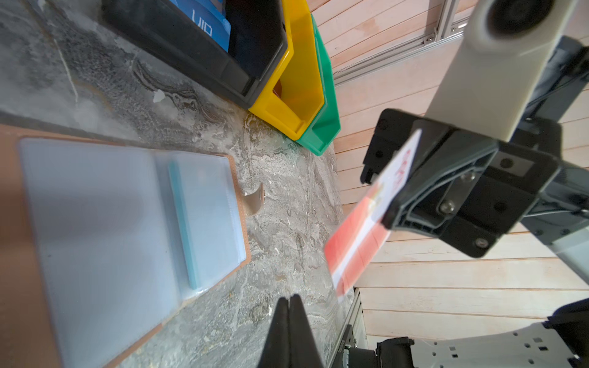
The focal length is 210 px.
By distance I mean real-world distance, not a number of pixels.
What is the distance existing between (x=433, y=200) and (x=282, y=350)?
0.12 meters

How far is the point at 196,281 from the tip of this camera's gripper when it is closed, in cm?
8.3

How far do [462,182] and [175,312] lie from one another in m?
0.20

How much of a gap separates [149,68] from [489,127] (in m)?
0.24

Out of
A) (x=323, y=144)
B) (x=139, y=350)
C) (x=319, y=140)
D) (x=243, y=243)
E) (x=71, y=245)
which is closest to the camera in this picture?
(x=71, y=245)

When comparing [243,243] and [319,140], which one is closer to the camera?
[243,243]

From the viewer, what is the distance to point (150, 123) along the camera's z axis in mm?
147

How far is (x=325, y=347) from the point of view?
0.37 meters

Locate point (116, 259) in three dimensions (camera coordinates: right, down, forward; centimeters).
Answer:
(-8.9, 3.4, 10.7)

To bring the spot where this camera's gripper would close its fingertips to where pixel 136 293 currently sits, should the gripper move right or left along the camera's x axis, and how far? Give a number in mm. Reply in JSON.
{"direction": "left", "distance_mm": 81}

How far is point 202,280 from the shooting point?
0.15m

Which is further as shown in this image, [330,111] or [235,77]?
[330,111]

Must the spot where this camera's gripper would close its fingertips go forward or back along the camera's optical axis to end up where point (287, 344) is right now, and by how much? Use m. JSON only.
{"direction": "back", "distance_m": 0.027}

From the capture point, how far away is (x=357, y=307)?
662mm

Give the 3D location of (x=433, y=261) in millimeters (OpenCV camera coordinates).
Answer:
(459, 212, 649)

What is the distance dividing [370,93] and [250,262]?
2.495 feet

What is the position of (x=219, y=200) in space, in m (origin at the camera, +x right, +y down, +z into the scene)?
(-0.059, 0.009, 0.180)

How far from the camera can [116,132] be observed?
0.418 ft

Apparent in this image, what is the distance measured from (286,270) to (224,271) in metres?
0.13

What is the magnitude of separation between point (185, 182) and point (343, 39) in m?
0.70

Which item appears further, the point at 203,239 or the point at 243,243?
the point at 243,243

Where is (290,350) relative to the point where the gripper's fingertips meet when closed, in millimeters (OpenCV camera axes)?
(2, -3, -29)

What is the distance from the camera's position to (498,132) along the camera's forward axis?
0.427 ft

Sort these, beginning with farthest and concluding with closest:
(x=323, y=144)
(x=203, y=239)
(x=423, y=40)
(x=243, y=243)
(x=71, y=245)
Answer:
(x=423, y=40) → (x=323, y=144) → (x=243, y=243) → (x=203, y=239) → (x=71, y=245)

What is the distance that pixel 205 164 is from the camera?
171 mm

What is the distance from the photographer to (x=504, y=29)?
0.340 feet

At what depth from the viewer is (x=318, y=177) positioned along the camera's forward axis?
1.647 feet
